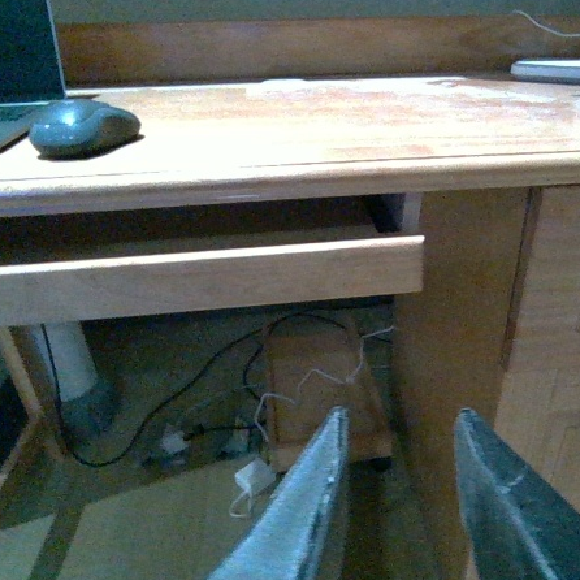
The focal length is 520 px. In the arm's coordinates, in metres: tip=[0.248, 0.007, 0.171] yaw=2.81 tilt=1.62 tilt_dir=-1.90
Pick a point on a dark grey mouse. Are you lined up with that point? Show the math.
Dark grey mouse: pixel (73, 129)
Where the gripper would land if lowered straight down: (394, 562)
Gap right in the image ~ -0.226 m
Gap up in the image ~ 0.336 m
Image right, in the arm's axes = (cos(yaw), sin(yaw)) = (cos(2.81), sin(2.81)) = (-0.946, 0.326)
Image up, in the arm's axes = (-sin(yaw), cos(yaw)) = (-0.326, -0.946)
Move = gap right * image right + gap up * image up = -0.226 * (-0.946, 0.326) + 0.336 * (-0.326, -0.946) = (0.104, -0.392) m
Target = tip + move = (0.248, 0.007) + (0.104, -0.392) = (0.352, -0.385) m
Length of the move = sqrt(0.104**2 + (-0.392)**2) = 0.406 m
Lined up (within 0.02 m)? 0.406 >= 0.02, so no
